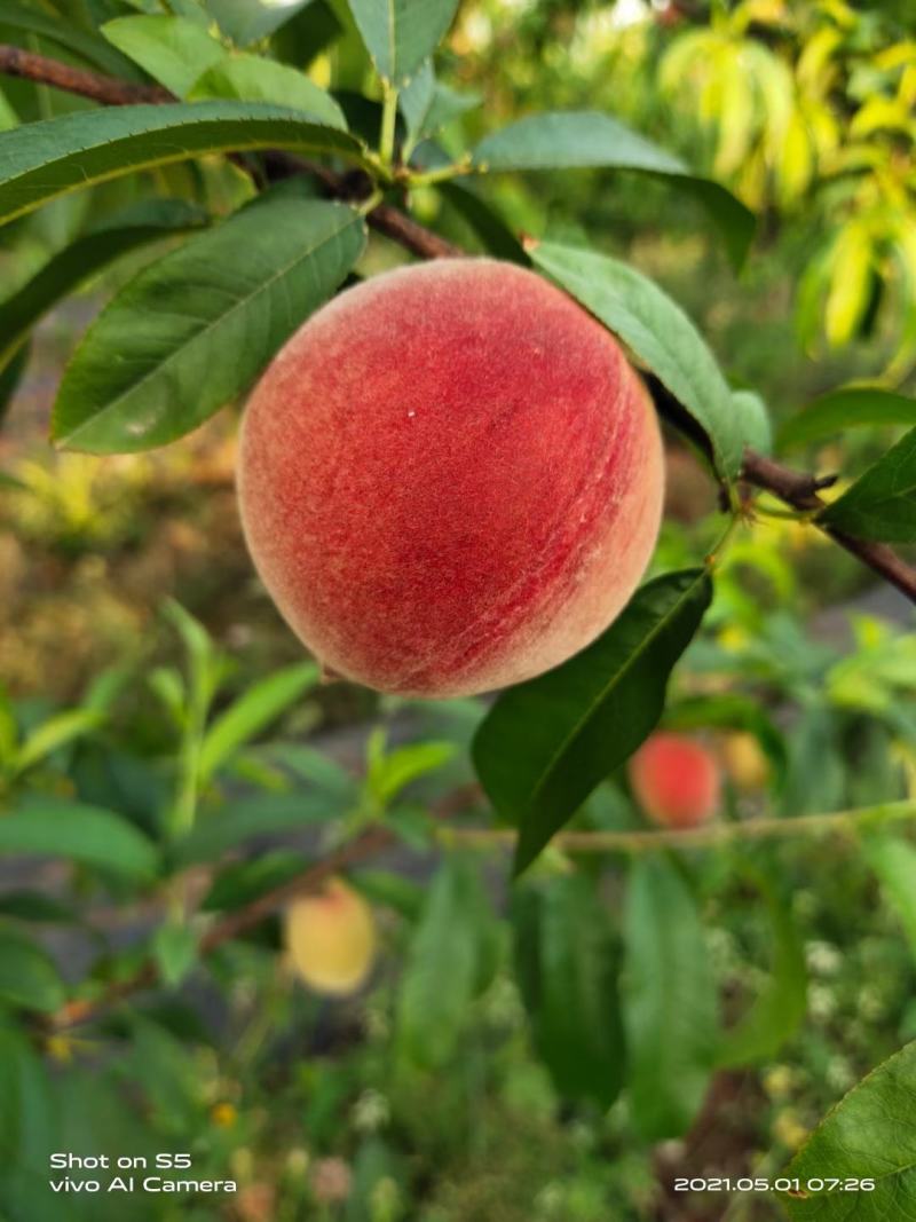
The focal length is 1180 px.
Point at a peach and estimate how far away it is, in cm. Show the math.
Location: (449, 479)
Edges: (386, 688), (514, 267)
Size in pixels = sqrt((514 - 386)^2 + (688 - 267)^2) = 440 px
Real size ≈ 7.5 cm
Depth = focal length * real size / size in pixels = 1180 * 7.5 / 440 = 20.1 cm
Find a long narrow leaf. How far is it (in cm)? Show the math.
Location: (203, 324)
Edges: (58, 441), (345, 206)
Size in pixels = sqrt((345 - 58)^2 + (441 - 206)^2) = 371 px
Real size ≈ 6.5 cm
Depth = focal length * real size / size in pixels = 1180 * 6.5 / 371 = 20.7 cm
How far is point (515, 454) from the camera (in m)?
0.195
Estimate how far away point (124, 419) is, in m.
0.208
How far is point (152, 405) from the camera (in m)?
0.210
